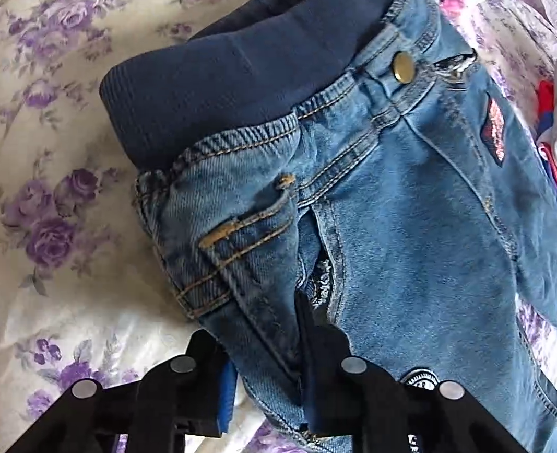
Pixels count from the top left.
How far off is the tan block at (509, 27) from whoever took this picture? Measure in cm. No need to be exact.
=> no tan block visible
Tell me the distance from the viewpoint to the point at (42, 394). Measure in cm. No need to be exact.
=> 9
Tell me the distance between the camera and the point at (107, 2). Measure in cm. No need to be exact.
=> 13
Locate a dark navy ribbed waistband and estimate the distance from the camera (cm).
=> (238, 66), 10 centimetres
